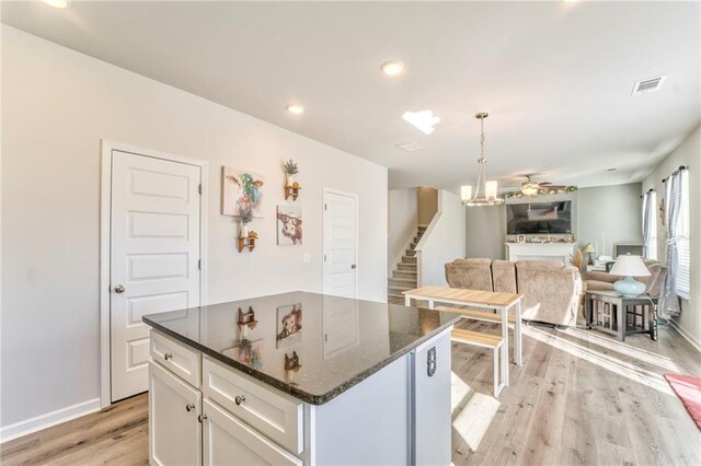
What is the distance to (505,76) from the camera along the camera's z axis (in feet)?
8.59

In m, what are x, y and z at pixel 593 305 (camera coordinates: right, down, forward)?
(3.49, 1.05, 4.68)

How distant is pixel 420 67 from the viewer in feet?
8.18

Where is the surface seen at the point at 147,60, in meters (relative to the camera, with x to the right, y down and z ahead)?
(-1.53, -1.30, 2.46)

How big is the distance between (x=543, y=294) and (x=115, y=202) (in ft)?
16.8

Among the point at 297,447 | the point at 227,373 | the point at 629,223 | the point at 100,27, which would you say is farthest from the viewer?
the point at 629,223

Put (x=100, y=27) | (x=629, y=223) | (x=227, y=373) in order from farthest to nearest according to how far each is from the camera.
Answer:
(x=629, y=223)
(x=100, y=27)
(x=227, y=373)

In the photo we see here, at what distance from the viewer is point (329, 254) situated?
455cm

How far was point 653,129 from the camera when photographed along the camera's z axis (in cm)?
385

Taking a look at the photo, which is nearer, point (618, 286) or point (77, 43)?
point (77, 43)

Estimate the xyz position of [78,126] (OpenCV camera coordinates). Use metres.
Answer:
(-1.99, -0.78, 2.38)

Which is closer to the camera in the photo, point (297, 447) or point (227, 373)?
point (297, 447)

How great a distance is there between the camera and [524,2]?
1.82 metres

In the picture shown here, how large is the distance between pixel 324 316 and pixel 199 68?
219 centimetres

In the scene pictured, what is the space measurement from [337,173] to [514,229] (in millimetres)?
6371

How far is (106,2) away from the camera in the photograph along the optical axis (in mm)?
1865

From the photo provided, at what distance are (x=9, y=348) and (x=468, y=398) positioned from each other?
3.26m

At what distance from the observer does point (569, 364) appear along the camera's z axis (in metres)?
3.33

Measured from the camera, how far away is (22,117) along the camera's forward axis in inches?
84.4

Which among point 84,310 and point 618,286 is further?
point 618,286

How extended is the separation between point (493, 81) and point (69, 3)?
116 inches

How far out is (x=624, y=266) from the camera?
4109 mm

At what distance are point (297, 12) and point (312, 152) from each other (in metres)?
2.43
